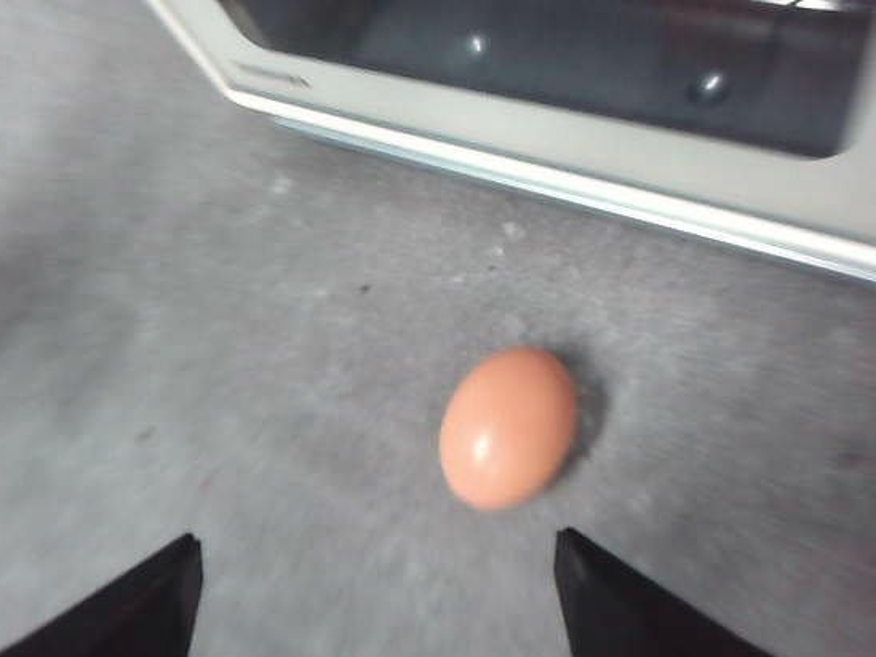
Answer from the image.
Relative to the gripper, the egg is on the right.
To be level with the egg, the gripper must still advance 4.5 in.
